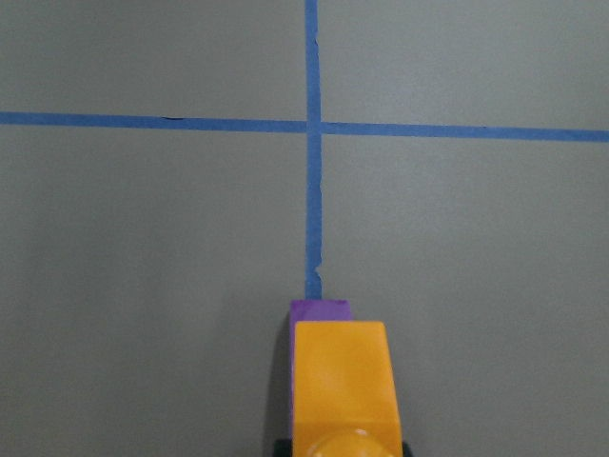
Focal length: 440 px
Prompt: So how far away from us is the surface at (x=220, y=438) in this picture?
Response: It's about 219 mm away.

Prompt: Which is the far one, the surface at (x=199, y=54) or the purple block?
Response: Probably the surface at (x=199, y=54).

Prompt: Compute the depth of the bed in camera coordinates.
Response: I don't see a bed.

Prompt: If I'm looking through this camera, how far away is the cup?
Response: I can't tell, because I don't see any cup.

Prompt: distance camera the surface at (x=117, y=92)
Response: The depth is 307 mm.

